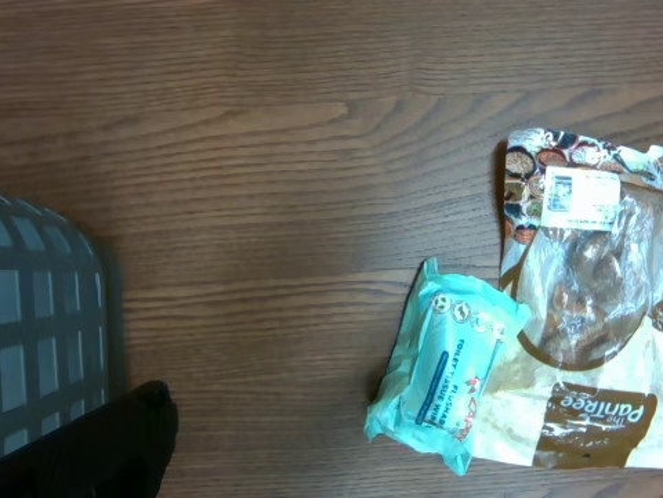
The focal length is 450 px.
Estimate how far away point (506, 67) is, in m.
0.327
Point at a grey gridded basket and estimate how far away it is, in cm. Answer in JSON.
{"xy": [32, 292], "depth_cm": 20.7}
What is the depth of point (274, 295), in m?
0.314
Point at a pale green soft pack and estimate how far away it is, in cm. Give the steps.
Pixel: (459, 317)
Endpoints: (412, 447), (479, 280)
Apparent span = √((479 − 412)² + (447 − 280)²) = 180 px
Real span ≈ 11.7 cm
Depth = focal length × real span ÷ apparent span = 450 × 11.7 ÷ 180 = 29.2 cm
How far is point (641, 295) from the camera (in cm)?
29.8
